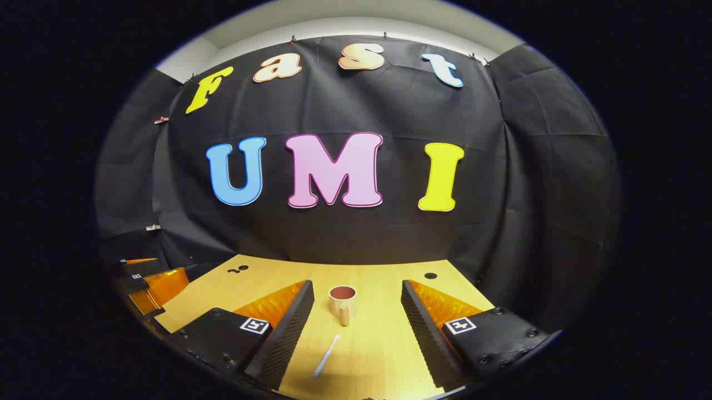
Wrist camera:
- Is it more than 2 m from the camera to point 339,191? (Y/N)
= N.
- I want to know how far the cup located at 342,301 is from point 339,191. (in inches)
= 16.9
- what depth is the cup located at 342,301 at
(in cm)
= 38.3
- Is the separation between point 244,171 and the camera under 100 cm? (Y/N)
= Y.
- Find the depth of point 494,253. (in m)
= 0.639
